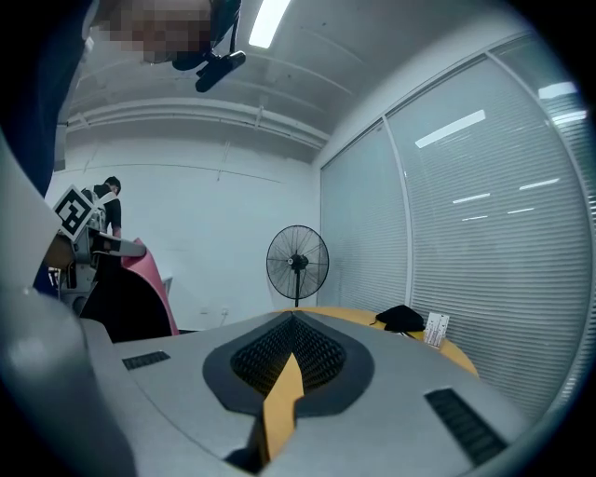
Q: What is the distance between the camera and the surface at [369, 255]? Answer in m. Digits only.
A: 1.04
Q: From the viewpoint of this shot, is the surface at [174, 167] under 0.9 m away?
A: No.
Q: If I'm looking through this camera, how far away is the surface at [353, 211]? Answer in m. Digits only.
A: 1.23
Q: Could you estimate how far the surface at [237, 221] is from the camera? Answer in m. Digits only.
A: 1.56
